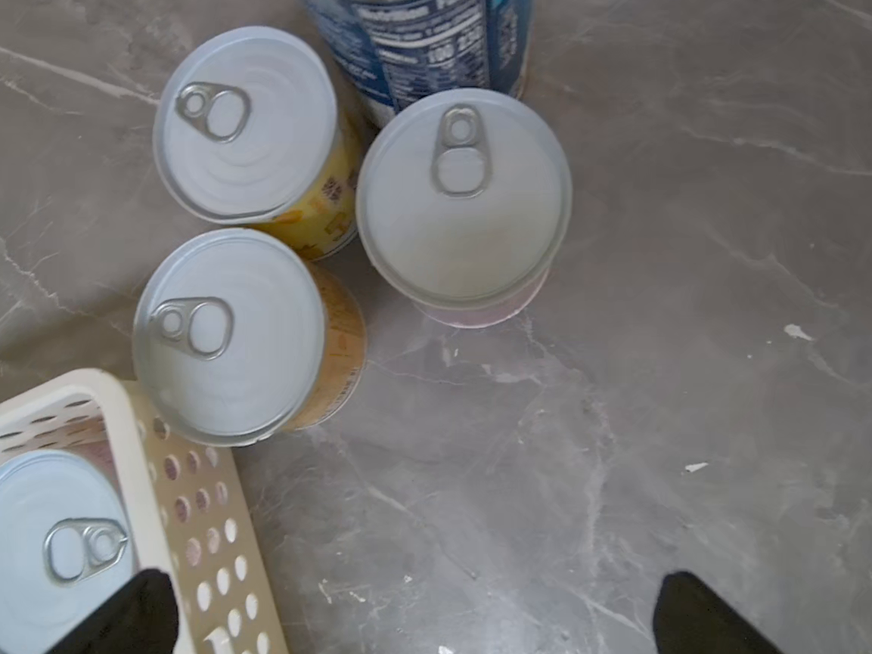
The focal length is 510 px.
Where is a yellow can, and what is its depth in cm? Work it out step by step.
Location: (256, 139)
Opposite edges: (235, 224), (306, 44)
Apparent size = √((306 - 235)² + (224 - 44)²) = 193 px
Real size ≈ 7.2 cm
Depth = focal length × real size / apparent size = 510 × 7.2 / 193 = 19.0 cm
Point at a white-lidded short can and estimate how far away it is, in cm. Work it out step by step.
Location: (463, 202)
Opposite edges: (417, 304), (509, 97)
Apparent size = √((509 - 417)² + (304 - 97)²) = 227 px
Real size ≈ 7.8 cm
Depth = focal length × real size / apparent size = 510 × 7.8 / 227 = 17.5 cm
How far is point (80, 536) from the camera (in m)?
0.188
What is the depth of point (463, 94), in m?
0.187
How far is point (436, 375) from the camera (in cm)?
23.8
